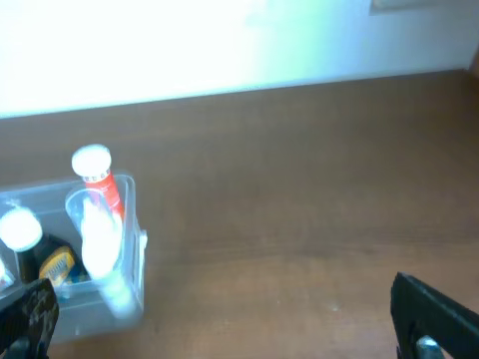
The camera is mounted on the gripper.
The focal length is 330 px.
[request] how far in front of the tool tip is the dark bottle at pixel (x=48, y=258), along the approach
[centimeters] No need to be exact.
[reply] 17 centimeters
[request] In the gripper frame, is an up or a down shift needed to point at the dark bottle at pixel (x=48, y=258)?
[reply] down
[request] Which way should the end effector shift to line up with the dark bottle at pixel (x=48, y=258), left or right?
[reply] left
